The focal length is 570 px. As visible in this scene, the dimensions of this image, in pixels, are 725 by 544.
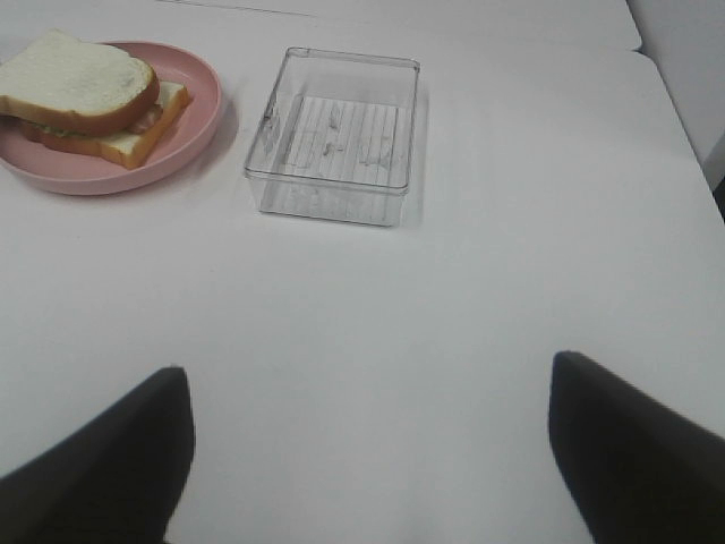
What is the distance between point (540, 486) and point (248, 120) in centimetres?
41.0

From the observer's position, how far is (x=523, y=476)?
13.76 inches

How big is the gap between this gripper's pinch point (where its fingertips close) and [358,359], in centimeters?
27.9

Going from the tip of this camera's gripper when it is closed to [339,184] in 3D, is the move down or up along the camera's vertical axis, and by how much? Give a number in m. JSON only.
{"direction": "up", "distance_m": 0.085}

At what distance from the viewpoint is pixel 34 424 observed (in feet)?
1.170

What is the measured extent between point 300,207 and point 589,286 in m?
0.240

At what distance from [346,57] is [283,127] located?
93 millimetres

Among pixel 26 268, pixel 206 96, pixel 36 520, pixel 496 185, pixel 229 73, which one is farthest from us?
pixel 229 73

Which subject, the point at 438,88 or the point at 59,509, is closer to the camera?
the point at 59,509

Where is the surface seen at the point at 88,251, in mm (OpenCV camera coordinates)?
(-214, 0, 447)

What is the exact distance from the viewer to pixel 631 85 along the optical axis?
629 millimetres

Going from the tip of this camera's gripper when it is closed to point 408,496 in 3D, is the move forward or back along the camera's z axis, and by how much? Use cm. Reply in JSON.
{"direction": "forward", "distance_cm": 21.8}

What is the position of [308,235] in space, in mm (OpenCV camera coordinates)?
(-45, -14, 469)

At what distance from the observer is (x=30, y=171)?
1.598 ft

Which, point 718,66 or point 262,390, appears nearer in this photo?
point 262,390

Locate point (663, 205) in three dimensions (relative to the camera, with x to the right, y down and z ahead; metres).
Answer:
(0.269, -0.041, 0.511)

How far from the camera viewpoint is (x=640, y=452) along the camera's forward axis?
87 millimetres

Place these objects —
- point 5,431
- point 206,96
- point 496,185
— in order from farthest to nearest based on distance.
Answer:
point 206,96, point 496,185, point 5,431

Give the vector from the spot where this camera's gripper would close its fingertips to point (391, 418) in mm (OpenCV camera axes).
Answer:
(19, 78, 249)

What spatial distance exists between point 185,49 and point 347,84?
0.196m

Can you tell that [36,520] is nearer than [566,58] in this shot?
Yes

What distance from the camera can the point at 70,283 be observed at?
426 millimetres

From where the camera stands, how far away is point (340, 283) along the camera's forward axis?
17.25 inches

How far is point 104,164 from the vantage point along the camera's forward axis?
504 mm

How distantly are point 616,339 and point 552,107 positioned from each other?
0.282 meters

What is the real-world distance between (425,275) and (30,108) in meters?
0.364

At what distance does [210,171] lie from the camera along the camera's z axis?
513 millimetres
